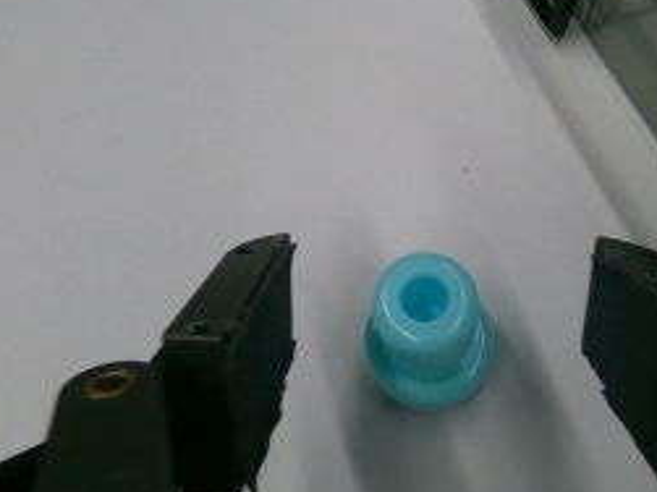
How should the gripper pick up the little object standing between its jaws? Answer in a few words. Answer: Gently, by its sides
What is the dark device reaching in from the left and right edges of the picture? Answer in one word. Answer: Gripper
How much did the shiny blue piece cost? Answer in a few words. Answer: Can't tell from the photo
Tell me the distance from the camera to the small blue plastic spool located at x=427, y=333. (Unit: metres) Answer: 0.090
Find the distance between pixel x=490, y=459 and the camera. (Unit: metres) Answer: 0.115
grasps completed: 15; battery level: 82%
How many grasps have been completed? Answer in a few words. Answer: 15 grasps
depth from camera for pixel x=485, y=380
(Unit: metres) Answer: 0.121
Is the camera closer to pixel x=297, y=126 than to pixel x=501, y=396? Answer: no
